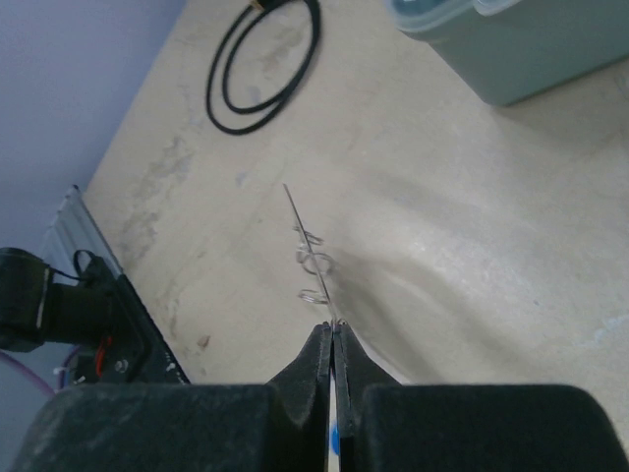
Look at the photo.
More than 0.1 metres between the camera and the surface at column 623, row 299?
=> Yes
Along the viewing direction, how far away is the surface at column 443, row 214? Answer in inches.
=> 10.9 inches
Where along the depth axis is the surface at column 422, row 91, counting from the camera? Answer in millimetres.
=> 317 millimetres
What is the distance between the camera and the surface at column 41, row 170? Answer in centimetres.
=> 64.8 centimetres
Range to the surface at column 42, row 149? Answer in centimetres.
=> 63.6 centimetres
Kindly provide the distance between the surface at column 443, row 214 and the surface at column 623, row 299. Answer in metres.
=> 0.112 metres
